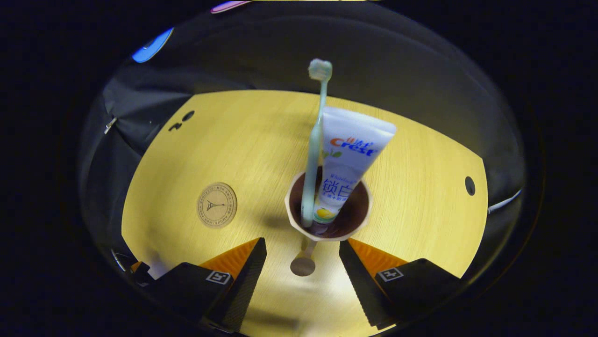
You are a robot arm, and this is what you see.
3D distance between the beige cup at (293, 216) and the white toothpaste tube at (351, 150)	0.08 m
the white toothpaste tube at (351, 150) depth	0.09 m
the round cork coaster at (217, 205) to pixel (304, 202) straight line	0.18 m
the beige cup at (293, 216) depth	0.13 m
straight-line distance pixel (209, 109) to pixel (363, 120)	0.46 m
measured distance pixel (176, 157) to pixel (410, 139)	0.57 m
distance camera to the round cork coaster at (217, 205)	0.23 m
